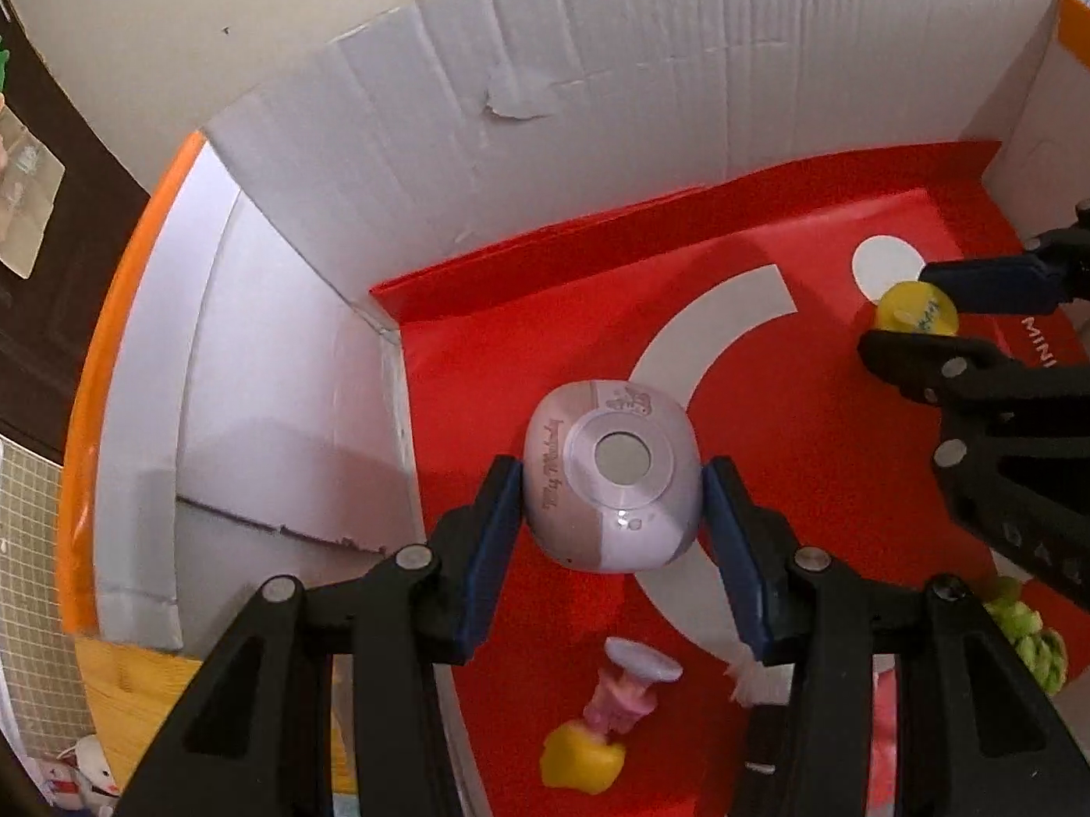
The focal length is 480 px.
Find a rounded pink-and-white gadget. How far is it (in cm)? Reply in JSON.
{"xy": [613, 482], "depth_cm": 10.6}
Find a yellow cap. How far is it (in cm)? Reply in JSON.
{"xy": [913, 307], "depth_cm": 13.4}
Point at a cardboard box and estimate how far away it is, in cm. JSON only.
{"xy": [592, 82], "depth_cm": 10.9}
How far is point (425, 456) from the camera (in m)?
0.149
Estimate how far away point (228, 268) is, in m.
0.085
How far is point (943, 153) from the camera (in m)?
0.148
